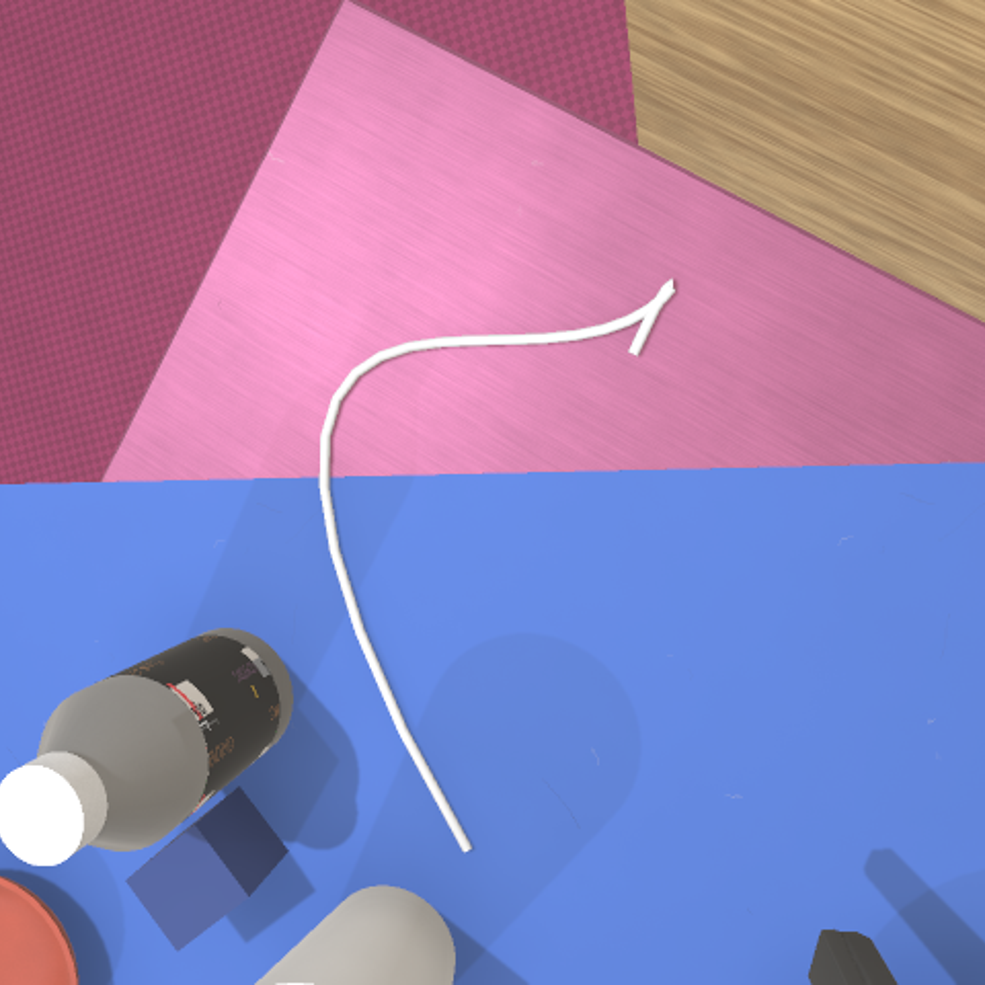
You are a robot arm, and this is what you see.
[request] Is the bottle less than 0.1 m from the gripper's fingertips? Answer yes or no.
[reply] No
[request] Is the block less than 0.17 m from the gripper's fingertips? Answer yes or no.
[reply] No
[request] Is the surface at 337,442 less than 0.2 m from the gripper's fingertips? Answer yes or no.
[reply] No
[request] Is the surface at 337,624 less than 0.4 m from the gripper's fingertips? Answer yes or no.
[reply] Yes
